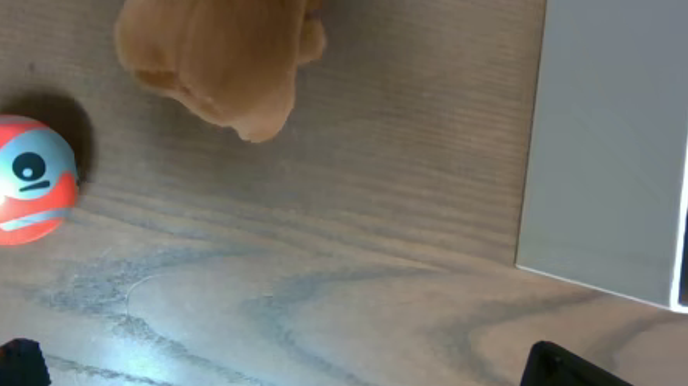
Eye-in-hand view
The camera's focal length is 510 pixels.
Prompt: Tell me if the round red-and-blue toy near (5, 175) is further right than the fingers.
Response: No

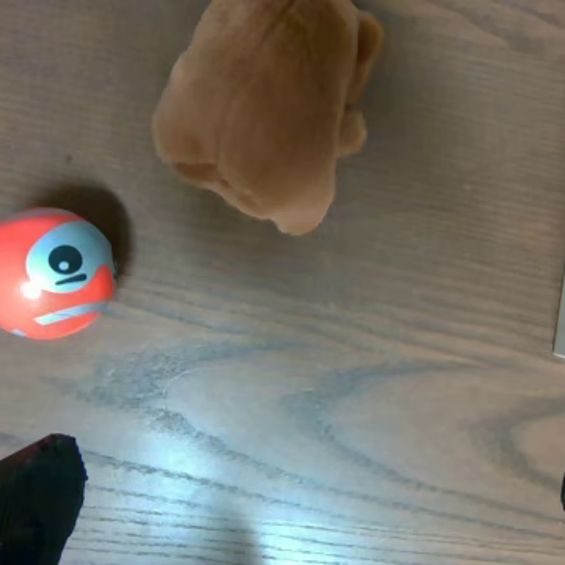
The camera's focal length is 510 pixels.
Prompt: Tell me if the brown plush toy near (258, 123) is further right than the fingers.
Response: No

